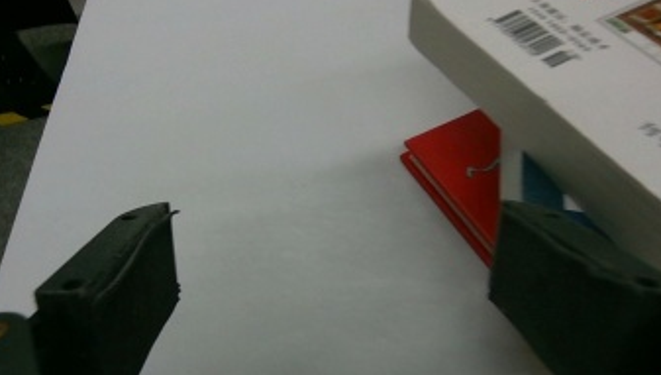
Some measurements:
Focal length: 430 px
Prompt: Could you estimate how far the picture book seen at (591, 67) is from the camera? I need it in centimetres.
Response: 11.7 centimeters

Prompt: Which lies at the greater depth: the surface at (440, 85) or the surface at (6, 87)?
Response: the surface at (6, 87)

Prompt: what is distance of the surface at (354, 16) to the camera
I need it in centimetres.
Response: 23.5 centimeters

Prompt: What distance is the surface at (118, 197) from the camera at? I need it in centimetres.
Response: 17.0 centimeters

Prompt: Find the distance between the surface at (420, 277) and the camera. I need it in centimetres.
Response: 14.4 centimeters

